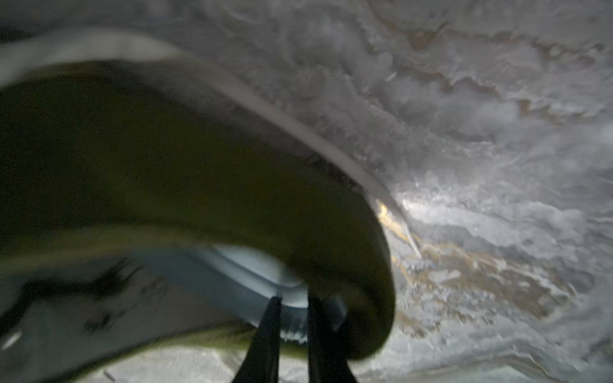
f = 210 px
d_depth(the point at (514, 278), the point at (487, 101)) = 1 inch
the point at (386, 43) camera depth = 4 inches
the point at (285, 136) depth from viewpoint = 4 inches
estimated depth of the point at (225, 74) = 4 inches
measured depth of the point at (526, 15) = 3 inches
the point at (466, 168) depth value = 4 inches
